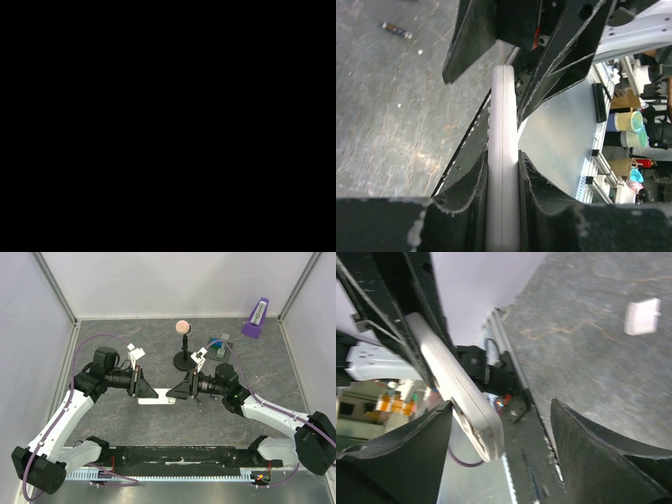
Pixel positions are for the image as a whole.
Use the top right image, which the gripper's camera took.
Operator: What's the as-the-crow-flies distance from the spot at pixel (x=443, y=55) to the remote at (x=502, y=131)? (Unit: inches) Digits only.
Robot: 13
Operator: At what distance from the camera does the spot at pixel (x=638, y=165) appear? (Unit: inches) Digits only.
Robot: 144
Operator: Work out how far the spot at pixel (x=543, y=120) is from the camera's viewpoint. (Unit: inches) Digits only.
Robot: 25
Operator: From where the camera sits, does the spot at pixel (x=655, y=104) lie nearer than the remote at (x=502, y=131)? True or false?
Robot: False.
Operator: i need the depth for the spot at pixel (x=443, y=55)
(Unit: inches) Digits only.
Robot: 16
Operator: Is the spot at pixel (x=649, y=75) at less than 30 inches from the camera? True or false?
Robot: False.
Operator: Range to the spot at pixel (x=637, y=51)? (Unit: inches) Digits only.
Robot: 18
